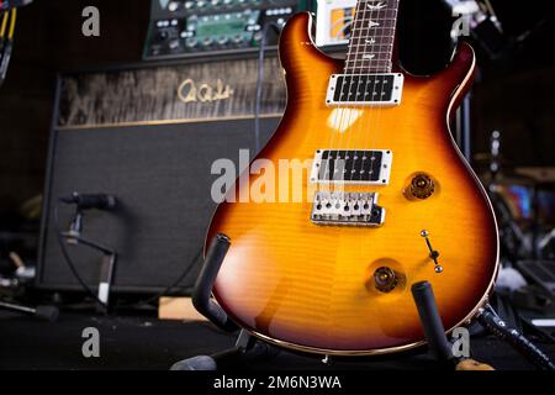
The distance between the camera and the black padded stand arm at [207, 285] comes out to 1.2 m.
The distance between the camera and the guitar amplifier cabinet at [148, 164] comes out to 1.9 m.
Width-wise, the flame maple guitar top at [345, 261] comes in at 0.3 m.
